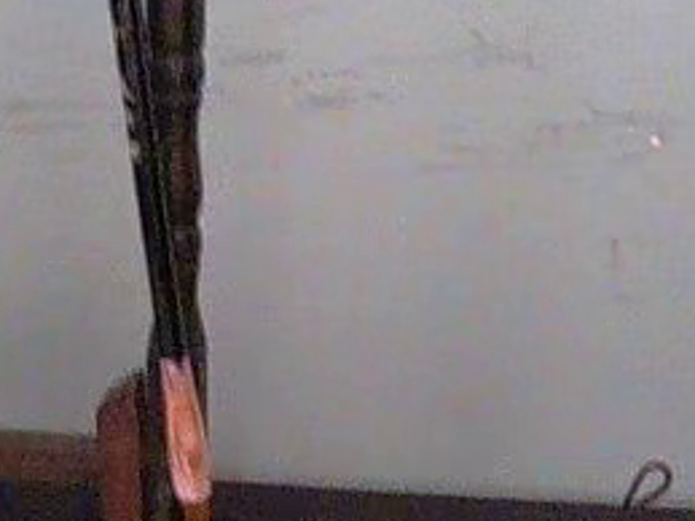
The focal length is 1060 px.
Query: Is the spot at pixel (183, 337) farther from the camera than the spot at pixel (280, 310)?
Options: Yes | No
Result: No
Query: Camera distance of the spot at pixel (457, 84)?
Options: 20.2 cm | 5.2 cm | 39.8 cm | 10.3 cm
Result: 39.8 cm
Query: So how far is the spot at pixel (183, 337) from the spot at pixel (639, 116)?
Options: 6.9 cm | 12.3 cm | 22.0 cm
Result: 22.0 cm
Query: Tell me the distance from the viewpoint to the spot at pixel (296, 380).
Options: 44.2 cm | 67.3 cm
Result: 44.2 cm
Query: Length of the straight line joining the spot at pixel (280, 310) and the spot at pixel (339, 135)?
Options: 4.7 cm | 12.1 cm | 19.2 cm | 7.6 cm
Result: 7.6 cm
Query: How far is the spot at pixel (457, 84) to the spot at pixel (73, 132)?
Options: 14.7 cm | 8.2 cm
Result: 14.7 cm
